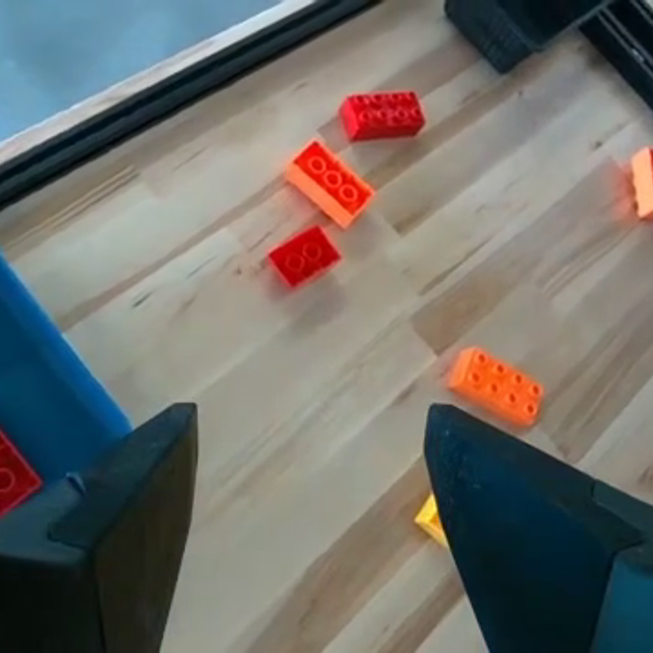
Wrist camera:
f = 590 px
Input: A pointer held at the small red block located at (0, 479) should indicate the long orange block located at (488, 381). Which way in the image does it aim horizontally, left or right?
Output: right
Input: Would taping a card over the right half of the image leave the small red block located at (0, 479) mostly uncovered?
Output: yes
